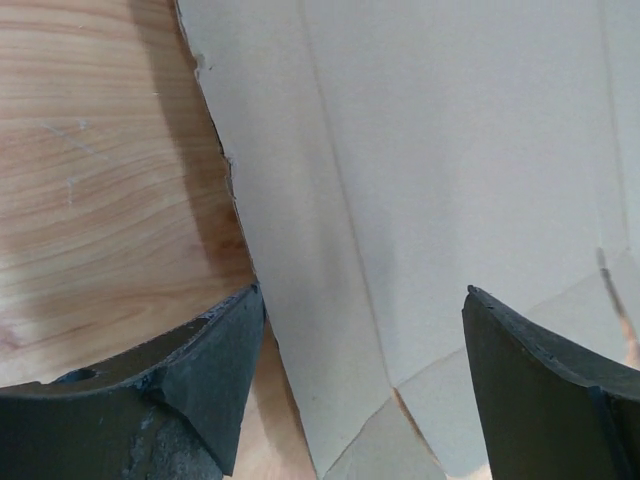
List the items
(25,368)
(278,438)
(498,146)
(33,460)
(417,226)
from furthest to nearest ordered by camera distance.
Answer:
1. (498,146)
2. (417,226)
3. (278,438)
4. (25,368)
5. (33,460)

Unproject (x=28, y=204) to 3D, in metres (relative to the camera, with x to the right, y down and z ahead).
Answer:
(-0.088, -0.011, 0.141)

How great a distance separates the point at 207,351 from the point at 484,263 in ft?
0.59

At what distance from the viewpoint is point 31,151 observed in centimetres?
14.1

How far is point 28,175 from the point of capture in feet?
0.46

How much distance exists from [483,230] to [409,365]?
0.283 ft

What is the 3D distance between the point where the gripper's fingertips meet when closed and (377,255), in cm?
5.6

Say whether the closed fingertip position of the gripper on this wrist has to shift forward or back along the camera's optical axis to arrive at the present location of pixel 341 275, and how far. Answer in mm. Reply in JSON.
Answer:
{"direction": "forward", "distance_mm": 44}

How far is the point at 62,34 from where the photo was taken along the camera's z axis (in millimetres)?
144

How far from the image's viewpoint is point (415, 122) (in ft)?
0.69

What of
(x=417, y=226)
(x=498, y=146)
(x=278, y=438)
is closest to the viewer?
(x=278, y=438)

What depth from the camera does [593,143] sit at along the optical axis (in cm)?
28.4

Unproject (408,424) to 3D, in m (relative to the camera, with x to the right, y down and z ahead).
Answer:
(0.044, 0.092, 0.211)

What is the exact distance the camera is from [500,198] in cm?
24.1

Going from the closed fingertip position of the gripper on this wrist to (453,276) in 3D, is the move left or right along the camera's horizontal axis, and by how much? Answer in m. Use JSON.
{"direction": "right", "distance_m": 0.056}

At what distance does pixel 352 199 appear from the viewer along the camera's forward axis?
19.5cm

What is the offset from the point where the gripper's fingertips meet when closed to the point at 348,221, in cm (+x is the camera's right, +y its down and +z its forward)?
(-0.2, -2.7, 4.5)

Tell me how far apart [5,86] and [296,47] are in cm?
10.0

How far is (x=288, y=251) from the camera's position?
0.18 metres

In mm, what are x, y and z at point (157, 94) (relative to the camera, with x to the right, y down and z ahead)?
(-56, -51, 157)

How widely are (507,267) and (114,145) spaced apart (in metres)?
0.21

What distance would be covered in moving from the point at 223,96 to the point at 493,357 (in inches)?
5.18

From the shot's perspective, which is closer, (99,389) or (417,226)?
(99,389)

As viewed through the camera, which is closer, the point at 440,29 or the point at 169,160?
the point at 169,160

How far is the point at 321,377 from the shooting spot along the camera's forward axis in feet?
0.62

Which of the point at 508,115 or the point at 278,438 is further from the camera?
the point at 508,115

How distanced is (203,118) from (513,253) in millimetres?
186
